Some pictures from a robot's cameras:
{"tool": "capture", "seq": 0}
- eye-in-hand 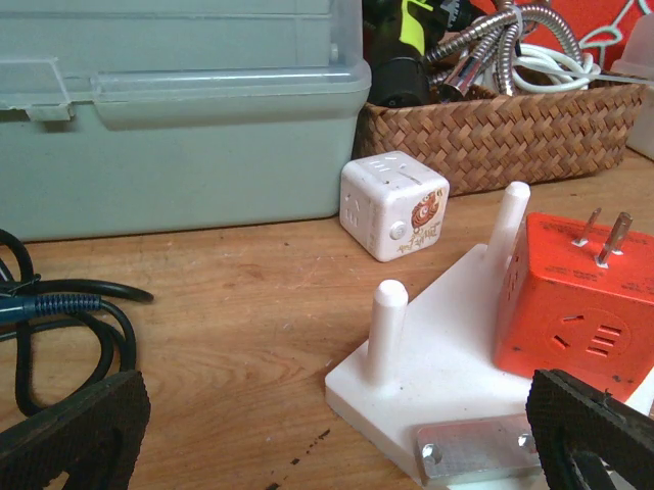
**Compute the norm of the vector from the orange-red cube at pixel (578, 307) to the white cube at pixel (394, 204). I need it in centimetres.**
I get 12.3 cm.

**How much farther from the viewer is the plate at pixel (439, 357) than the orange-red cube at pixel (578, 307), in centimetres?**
The plate at pixel (439, 357) is farther by 4.1 cm.

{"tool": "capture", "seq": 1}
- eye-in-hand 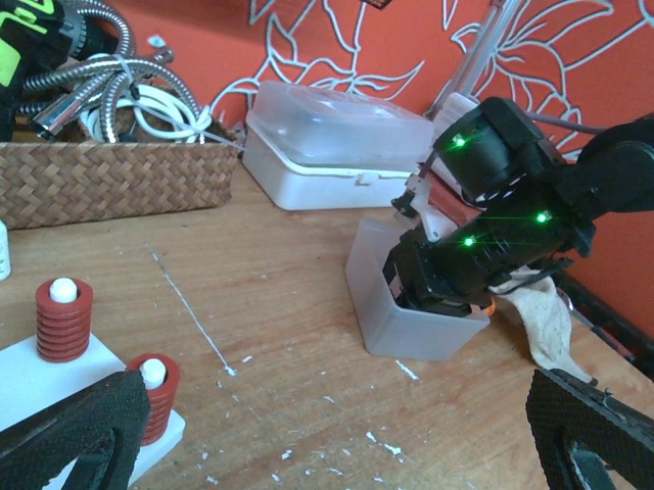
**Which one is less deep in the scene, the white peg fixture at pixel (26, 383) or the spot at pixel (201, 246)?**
It looks like the white peg fixture at pixel (26, 383) is nearer.

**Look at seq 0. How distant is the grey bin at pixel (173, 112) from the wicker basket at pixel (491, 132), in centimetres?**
About 24.0 cm.

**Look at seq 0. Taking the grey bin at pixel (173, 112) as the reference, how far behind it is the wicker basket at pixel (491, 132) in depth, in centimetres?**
Approximately 8.5 cm.

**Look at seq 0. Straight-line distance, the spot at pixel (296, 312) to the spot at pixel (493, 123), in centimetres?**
They're about 21.8 cm apart.

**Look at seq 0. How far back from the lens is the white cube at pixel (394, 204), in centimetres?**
25.4 cm from the camera.

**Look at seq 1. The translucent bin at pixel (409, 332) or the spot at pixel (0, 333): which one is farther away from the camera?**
The farther one is the translucent bin at pixel (409, 332).

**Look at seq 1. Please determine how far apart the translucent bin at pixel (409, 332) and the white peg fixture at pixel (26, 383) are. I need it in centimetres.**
approx 29.0 cm

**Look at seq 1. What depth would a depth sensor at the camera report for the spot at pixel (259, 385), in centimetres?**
Roughly 31.9 cm.

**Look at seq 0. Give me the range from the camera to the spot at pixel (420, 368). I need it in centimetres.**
It's about 19.7 cm away.

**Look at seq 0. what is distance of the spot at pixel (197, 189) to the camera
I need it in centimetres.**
Around 28.2 cm.

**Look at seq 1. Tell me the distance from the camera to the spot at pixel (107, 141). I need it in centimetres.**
Maybe 36.8 cm.

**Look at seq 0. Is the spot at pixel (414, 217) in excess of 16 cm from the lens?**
Yep.

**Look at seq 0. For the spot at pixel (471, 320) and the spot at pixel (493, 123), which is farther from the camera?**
The spot at pixel (493, 123) is further.

